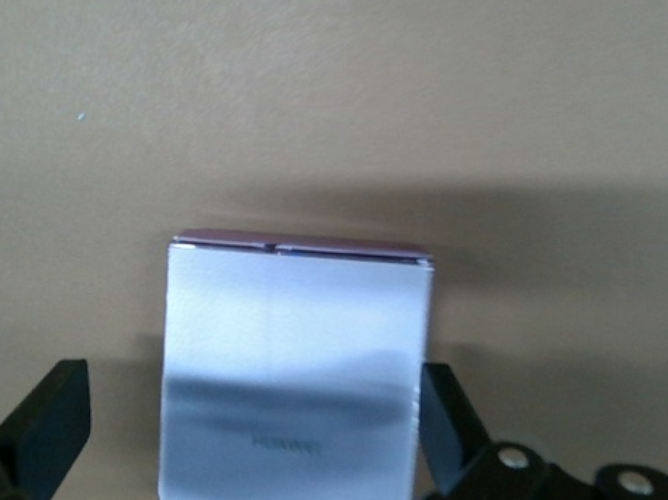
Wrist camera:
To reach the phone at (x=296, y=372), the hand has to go right.
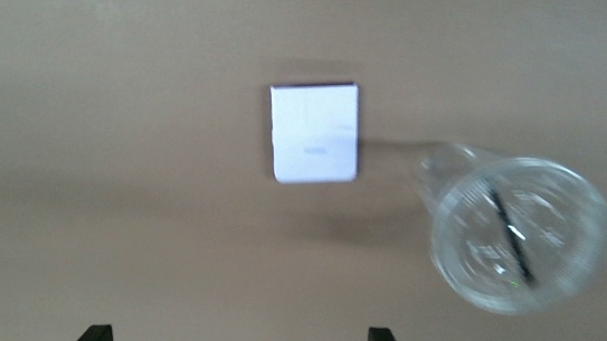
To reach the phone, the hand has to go right.
